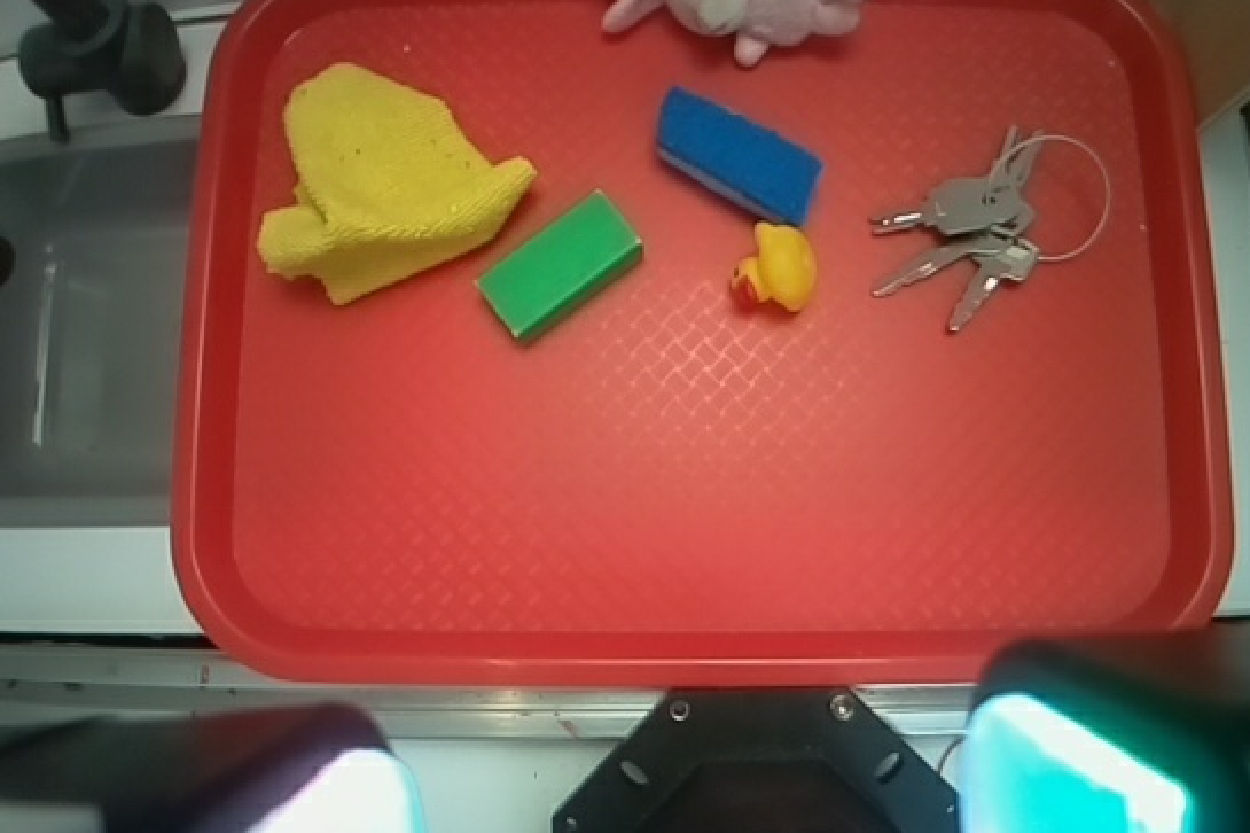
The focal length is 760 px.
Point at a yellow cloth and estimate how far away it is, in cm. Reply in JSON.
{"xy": [379, 180], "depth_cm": 26.9}
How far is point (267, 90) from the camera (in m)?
0.30
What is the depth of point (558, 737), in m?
0.28
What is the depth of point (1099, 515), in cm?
28.1
